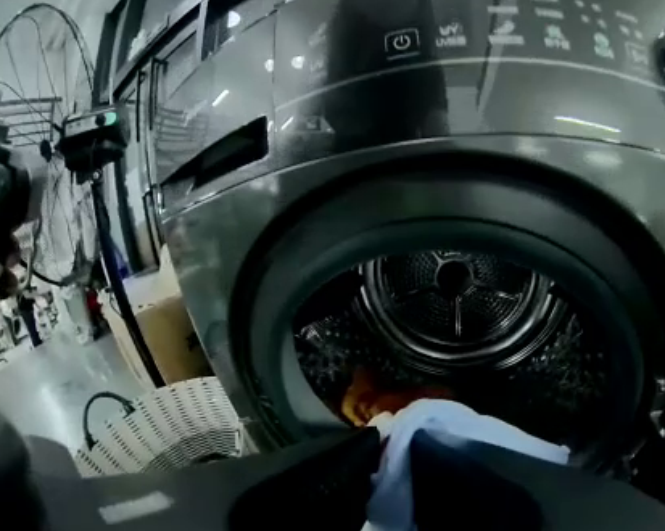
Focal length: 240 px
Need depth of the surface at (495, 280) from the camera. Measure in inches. Around 21.0in.
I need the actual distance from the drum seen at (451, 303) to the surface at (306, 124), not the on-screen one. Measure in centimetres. Around 59.3cm.
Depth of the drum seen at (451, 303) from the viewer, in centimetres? Around 59.9cm.
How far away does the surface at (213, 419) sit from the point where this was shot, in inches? Around 19.5in.
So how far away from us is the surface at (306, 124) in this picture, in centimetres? Around 14.6cm.
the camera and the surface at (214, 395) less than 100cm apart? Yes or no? Yes.
